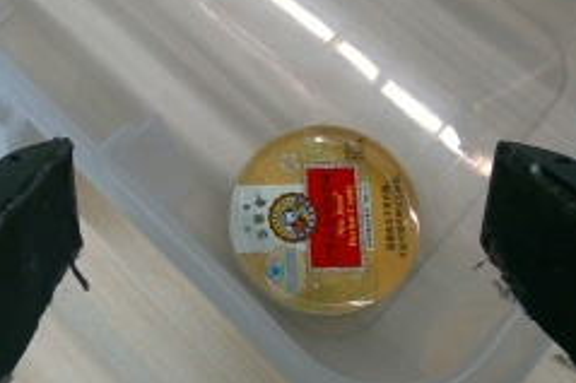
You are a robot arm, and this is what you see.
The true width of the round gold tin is 0.067 metres.
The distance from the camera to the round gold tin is 0.188 metres.
